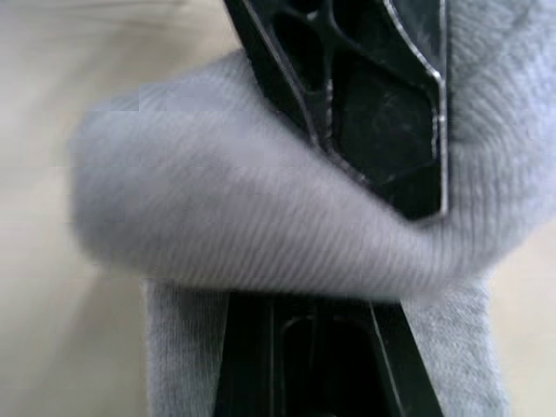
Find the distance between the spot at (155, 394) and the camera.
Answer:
7.3 cm
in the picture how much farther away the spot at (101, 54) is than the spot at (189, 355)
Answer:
11.0 cm
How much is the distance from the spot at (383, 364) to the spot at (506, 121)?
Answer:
4.3 cm
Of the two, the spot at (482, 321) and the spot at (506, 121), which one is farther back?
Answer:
the spot at (482, 321)
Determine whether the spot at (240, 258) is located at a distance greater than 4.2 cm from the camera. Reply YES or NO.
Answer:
YES
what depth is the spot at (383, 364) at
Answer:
5.4 cm
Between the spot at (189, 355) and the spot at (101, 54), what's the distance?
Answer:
17.6 cm
